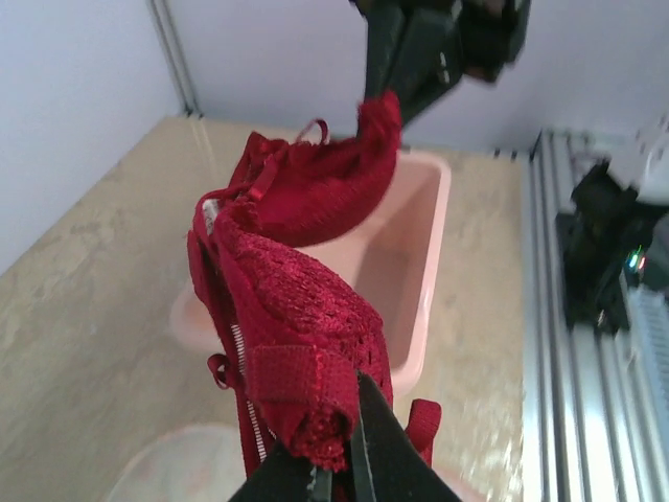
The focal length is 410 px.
Query: How much more distant than pixel 291,384 is pixel 383,221?
[1] 0.712 metres
[2] 0.338 metres
[3] 0.233 metres
[4] 0.491 metres
Result: [4] 0.491 metres
Query: What is the range offset of pixel 68,24 behind the tub located at 435,241?
[1] 0.209 metres
[2] 0.340 metres
[3] 0.128 metres
Result: [1] 0.209 metres
Query: dist pixel 383,221 to the tub located at 435,241?
[1] 0.318 metres
[2] 0.179 metres
[3] 0.100 metres
Result: [2] 0.179 metres
Query: Tell me how far it is between the metal rail located at 585,397 and pixel 96,472.
[1] 0.508 metres
[2] 0.809 metres
Result: [1] 0.508 metres
Query: Estimate the distance from the camera to the metal rail located at 585,397.
[1] 0.432 metres
[2] 0.149 metres
[3] 0.254 metres
Result: [1] 0.432 metres
Query: Work out whether pixel 573,93 or pixel 96,472 is the more distant one.
[1] pixel 573,93
[2] pixel 96,472
Result: [1] pixel 573,93
Query: Straight-line distance, pixel 572,116 to pixel 573,93?
[1] 0.044 metres
[2] 0.025 metres
Result: [1] 0.044 metres
